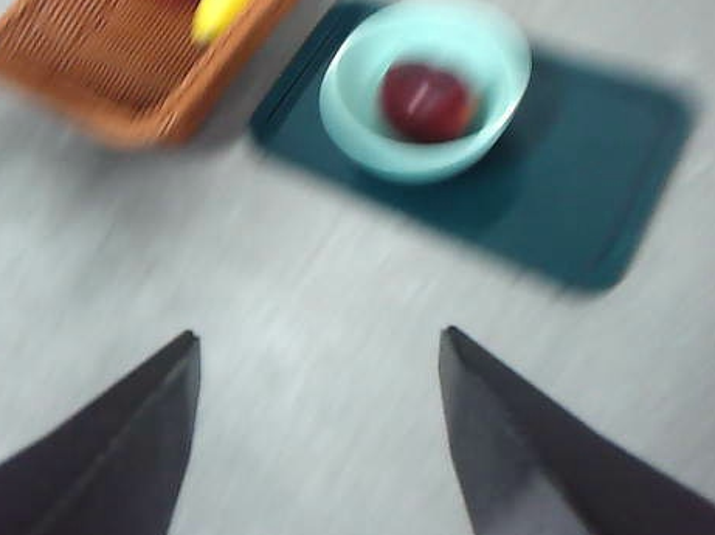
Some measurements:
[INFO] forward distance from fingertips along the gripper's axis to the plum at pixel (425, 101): 305mm
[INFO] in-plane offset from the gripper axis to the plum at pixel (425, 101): right 65mm and down 33mm
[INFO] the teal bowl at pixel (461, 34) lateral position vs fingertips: right 94mm
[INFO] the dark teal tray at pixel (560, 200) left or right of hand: right
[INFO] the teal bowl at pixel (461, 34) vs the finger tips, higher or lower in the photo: higher
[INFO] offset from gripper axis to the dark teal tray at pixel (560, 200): right 149mm and down 92mm
